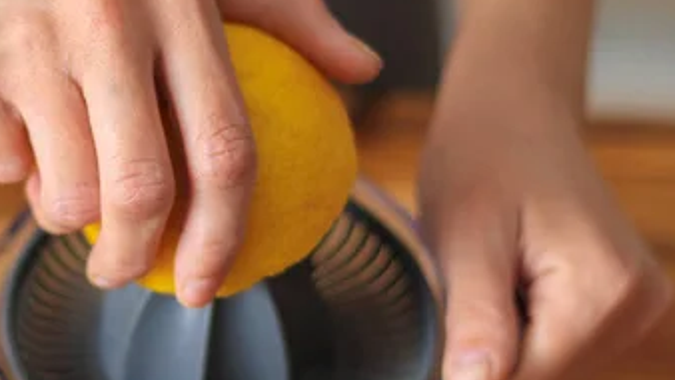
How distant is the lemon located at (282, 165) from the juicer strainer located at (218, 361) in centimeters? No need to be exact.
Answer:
8 centimeters
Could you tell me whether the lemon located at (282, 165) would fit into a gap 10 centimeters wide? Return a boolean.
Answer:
true
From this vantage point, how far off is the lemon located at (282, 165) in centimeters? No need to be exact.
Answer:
52 centimeters
